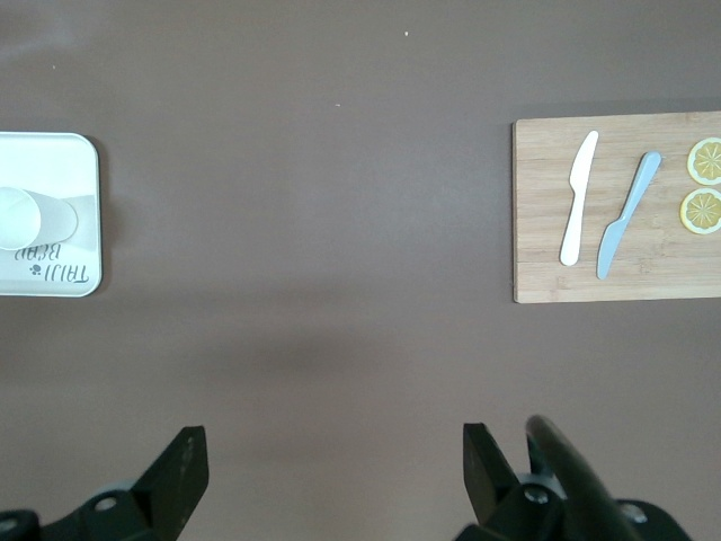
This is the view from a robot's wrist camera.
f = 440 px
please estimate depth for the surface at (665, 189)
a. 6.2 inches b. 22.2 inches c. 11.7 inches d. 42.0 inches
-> b.
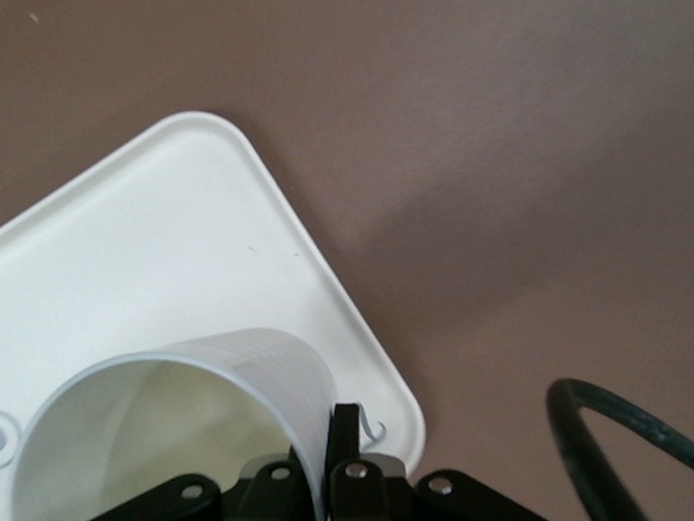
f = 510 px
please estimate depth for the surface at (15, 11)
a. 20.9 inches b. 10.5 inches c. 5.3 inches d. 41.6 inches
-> b.
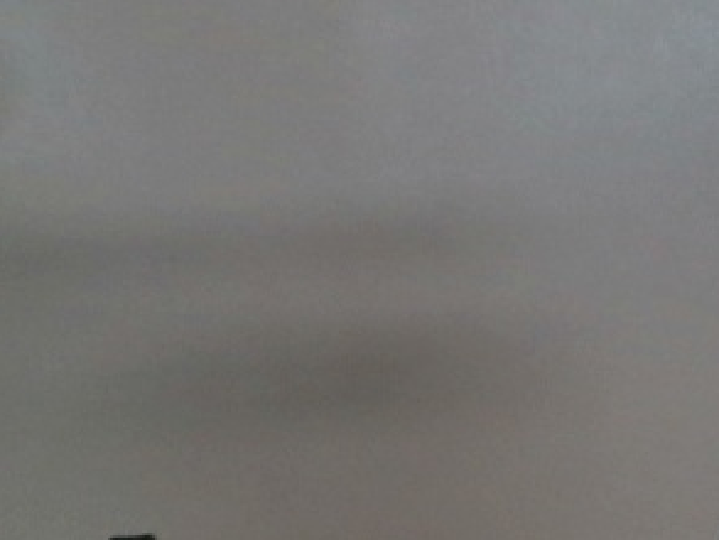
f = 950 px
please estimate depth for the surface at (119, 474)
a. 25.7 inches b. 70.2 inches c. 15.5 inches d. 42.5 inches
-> a.
